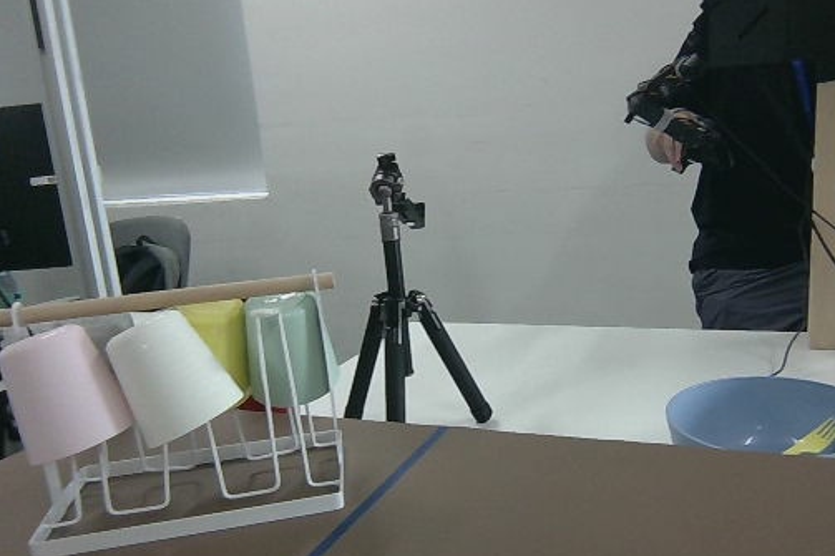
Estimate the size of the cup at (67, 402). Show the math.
Actual size ≈ 8.6 cm
Endpoints: (44, 332), (83, 450)
Apparent size = sqrt((83 - 44)^2 + (450 - 332)^2) = 124 px
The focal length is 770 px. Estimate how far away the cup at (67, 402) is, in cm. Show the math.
Depth = focal length * actual size / apparent size = 770 * 8.6 / 124 = 53.4 cm
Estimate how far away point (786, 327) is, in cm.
143.7
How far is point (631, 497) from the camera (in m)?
0.582
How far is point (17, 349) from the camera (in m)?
0.525
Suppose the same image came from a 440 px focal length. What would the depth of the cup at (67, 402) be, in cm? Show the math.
Depth = focal length * actual size / apparent size = 440 * 8.6 / 124 = 30.5 cm
